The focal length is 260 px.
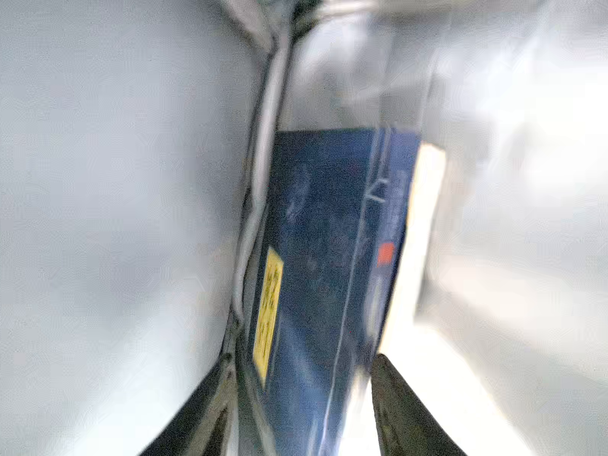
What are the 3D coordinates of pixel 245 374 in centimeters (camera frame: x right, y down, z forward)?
(-4.4, 10.3, 19.5)

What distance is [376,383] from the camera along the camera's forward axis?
0.088 m

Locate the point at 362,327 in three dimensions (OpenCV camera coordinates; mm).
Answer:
(22, 35, 97)

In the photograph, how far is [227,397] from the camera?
0.278 ft

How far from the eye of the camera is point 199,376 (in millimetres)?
217

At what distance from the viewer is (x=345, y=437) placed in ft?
0.342

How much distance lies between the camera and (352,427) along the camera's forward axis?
104 millimetres

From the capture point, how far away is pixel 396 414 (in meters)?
0.071

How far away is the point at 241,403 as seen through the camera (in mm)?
194

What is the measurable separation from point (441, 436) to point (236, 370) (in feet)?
0.598

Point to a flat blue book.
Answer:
(320, 237)

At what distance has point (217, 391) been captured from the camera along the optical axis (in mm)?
76
